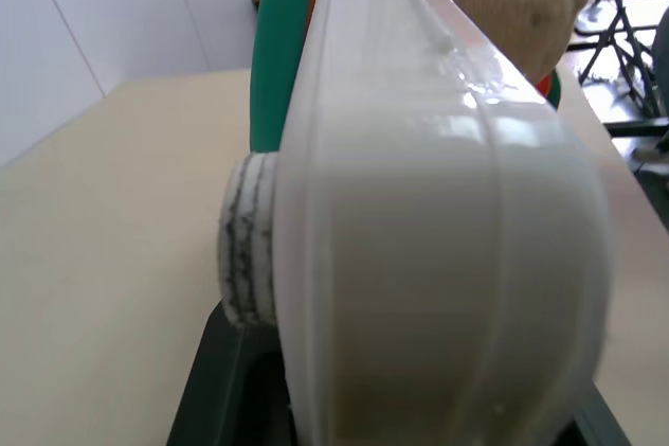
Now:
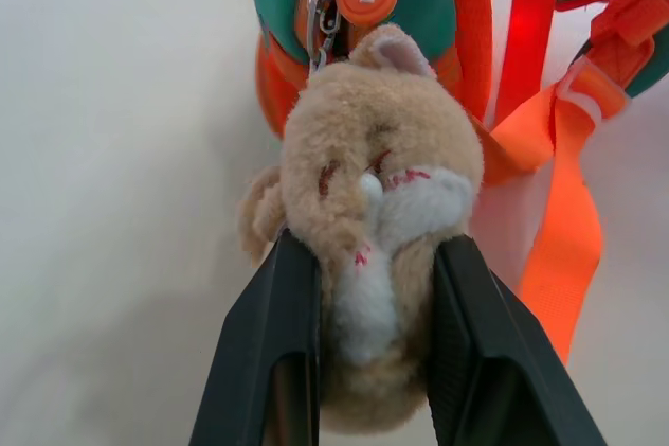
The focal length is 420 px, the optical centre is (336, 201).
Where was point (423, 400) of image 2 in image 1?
on the gripper
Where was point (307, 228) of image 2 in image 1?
moved
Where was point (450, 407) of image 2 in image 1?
on the gripper
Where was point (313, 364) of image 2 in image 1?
on the gripper
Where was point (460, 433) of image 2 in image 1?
on the gripper
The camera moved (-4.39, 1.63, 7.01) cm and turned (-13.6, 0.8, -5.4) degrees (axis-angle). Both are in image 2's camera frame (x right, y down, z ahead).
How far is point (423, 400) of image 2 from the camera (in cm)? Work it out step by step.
Same point in image 1: it moves with the camera, so can't triangulate
Estimated depth ≈ 7.5 cm
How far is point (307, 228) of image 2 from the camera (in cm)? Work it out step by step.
Same point in image 1: it moved, so can't triangulate
Estimated depth ≈ 7.2 cm
